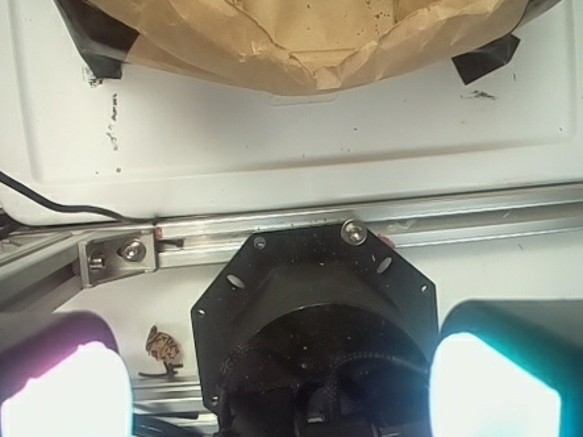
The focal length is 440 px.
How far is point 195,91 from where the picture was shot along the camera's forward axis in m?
0.282

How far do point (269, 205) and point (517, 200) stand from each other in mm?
169

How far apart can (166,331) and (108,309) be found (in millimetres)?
45

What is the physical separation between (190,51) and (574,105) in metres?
0.264

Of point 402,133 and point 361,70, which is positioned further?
point 402,133

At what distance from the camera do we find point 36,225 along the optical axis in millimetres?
296

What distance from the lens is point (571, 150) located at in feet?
0.972

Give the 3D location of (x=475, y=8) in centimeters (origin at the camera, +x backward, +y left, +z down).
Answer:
(-16.5, -7.2, -8.1)

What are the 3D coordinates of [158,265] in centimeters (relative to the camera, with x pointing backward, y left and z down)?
(-29.9, 9.2, 3.3)

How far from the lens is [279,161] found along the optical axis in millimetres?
290

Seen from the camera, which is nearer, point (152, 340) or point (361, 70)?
point (361, 70)

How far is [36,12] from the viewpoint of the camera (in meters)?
0.270

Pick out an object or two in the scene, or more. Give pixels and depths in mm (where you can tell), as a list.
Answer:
- white tray (323, 130): 289 mm
- metal rail (388, 229)

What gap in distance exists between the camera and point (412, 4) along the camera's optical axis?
27.8 cm

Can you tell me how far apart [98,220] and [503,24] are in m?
0.264

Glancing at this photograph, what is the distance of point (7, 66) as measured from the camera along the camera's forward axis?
270 millimetres

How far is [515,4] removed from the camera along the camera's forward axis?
0.170 m
